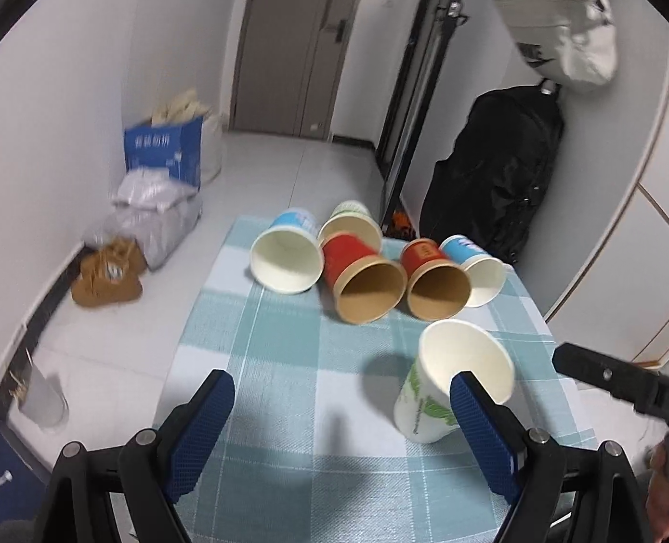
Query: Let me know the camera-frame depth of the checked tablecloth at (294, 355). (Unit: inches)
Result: ~9.6 in.
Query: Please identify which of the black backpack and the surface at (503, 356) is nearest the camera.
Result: The surface at (503, 356).
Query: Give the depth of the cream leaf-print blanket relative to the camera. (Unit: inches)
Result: I can't spot any cream leaf-print blanket.
